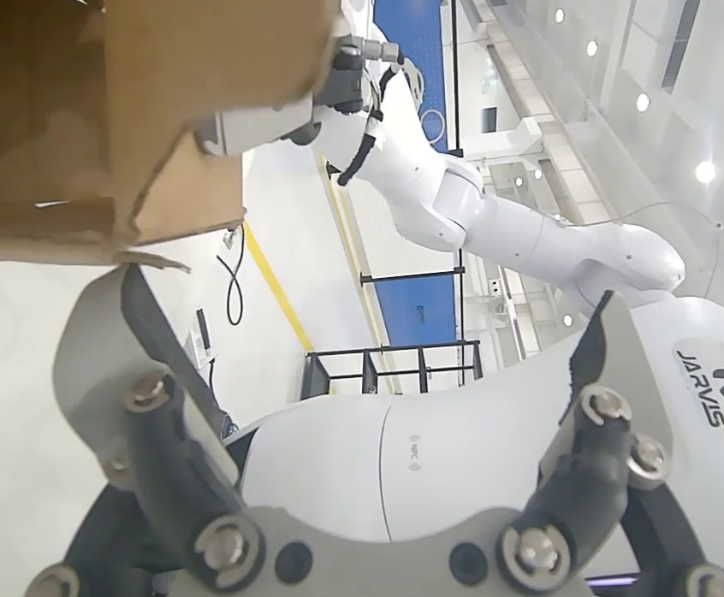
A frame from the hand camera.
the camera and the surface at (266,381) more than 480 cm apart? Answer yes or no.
No
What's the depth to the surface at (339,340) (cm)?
359.1 cm
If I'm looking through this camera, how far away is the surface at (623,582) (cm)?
33.5 cm
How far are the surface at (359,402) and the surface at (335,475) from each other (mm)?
98 mm
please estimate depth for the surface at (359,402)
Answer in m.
0.540 m
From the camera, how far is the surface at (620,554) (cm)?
32.6 cm
